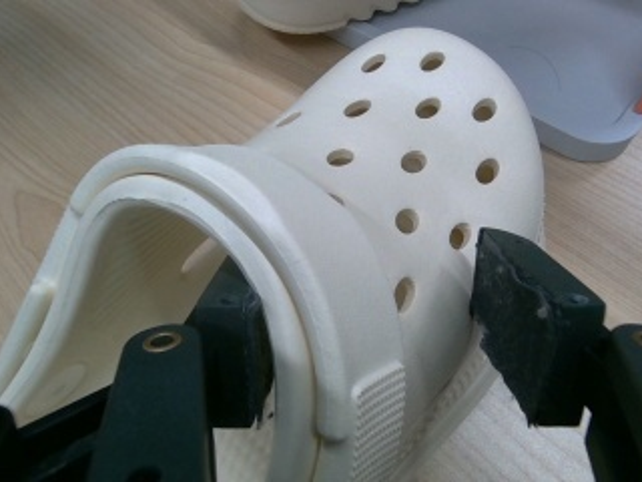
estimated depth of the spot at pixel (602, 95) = 19.3 cm.
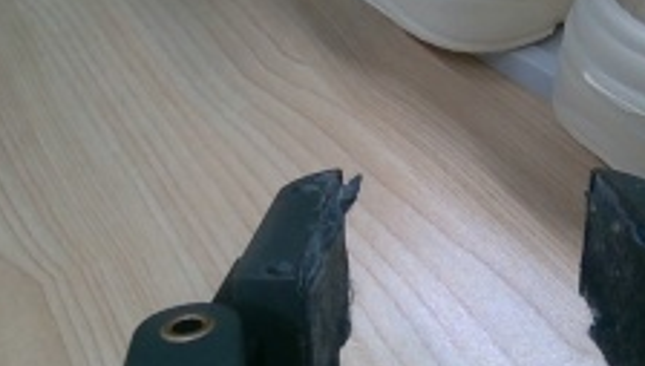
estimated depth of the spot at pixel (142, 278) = 21.1 cm.
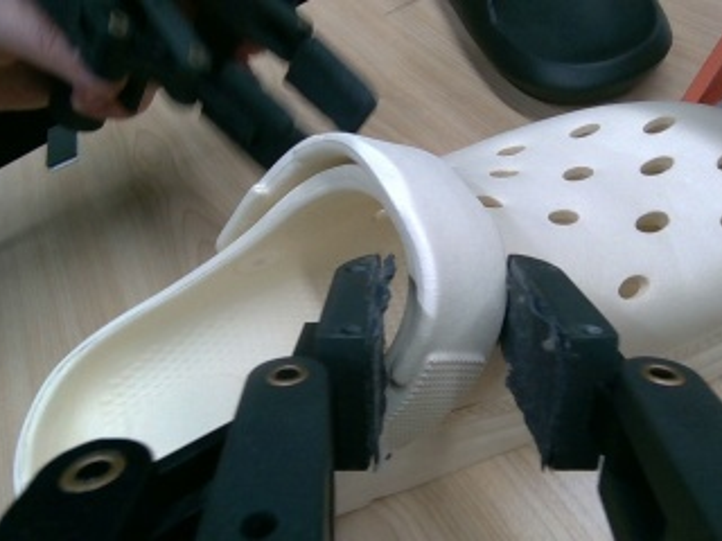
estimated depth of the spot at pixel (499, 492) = 15.8 cm.
